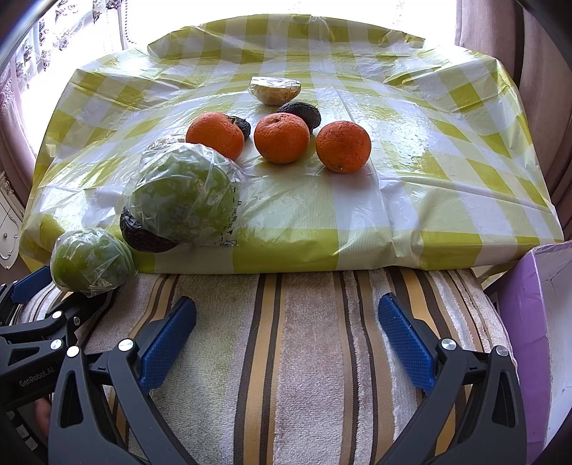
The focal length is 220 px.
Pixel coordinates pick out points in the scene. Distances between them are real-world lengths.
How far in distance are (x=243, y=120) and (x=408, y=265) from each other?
17.9 cm

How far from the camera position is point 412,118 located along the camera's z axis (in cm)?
23.2

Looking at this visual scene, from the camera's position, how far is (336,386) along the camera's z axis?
0.073 m

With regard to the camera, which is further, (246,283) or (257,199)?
(257,199)

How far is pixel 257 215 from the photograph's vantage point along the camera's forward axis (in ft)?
0.426

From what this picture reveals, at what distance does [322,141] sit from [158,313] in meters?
0.144

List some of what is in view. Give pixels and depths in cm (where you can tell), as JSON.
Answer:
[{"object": "yellow-checked plastic cloth", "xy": [429, 200], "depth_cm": 13.4}, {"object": "large bagged green fruit", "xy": [184, 195], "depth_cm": 8.7}, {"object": "purple box", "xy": [529, 322]}, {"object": "dark fruit", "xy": [141, 234], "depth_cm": 9.7}, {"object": "wrapped half fruit", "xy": [274, 90], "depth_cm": 21.2}]

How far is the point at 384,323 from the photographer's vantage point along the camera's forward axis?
0.309ft

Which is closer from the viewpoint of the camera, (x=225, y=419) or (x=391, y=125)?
(x=225, y=419)

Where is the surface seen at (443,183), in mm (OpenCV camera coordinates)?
(131, -45, 147)

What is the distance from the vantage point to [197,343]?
0.088 meters

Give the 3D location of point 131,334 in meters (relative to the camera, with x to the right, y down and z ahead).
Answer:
(-0.082, 0.051, 0.085)

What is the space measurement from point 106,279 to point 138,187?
0.057 meters

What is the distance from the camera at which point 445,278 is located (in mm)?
117

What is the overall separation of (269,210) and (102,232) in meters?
0.107

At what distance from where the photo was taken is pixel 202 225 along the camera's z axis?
0.096m

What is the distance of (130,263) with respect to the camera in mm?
111

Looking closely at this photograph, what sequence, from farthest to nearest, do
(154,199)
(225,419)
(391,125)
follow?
(391,125)
(154,199)
(225,419)
